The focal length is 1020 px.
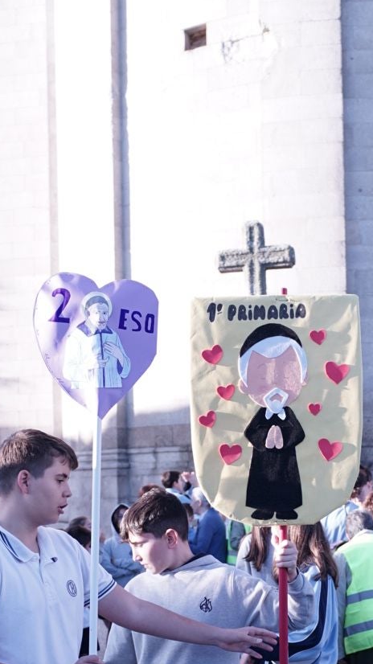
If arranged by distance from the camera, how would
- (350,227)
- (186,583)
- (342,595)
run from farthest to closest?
(350,227), (342,595), (186,583)

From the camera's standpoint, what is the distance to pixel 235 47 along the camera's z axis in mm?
15984

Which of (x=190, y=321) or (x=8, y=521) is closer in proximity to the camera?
(x=8, y=521)

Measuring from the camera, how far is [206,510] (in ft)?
33.8

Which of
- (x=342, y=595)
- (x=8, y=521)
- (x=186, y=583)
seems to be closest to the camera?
(x=8, y=521)

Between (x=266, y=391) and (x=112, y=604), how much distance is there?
3.73ft

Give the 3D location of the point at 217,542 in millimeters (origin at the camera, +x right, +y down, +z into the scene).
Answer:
(279, 1921, 9198)

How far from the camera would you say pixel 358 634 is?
6042 millimetres

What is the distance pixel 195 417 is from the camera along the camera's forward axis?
4.14m

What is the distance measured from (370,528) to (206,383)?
8.74ft

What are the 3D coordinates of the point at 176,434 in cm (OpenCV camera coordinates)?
(-16, 159, 1578)

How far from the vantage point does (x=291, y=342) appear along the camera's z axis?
13.4ft

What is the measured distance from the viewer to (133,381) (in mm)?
4022

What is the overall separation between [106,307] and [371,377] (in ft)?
37.4

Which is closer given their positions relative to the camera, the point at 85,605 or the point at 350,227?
the point at 85,605

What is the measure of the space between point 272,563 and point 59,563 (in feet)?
4.53

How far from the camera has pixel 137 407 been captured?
1642cm

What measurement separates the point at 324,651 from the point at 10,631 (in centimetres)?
211

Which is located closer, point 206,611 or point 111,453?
point 206,611

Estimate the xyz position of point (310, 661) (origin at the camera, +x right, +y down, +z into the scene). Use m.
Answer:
(0.57, 1.52, 4.55)

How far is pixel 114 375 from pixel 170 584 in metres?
0.82

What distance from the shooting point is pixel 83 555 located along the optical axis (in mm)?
3300

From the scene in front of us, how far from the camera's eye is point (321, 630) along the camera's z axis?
4.54 meters
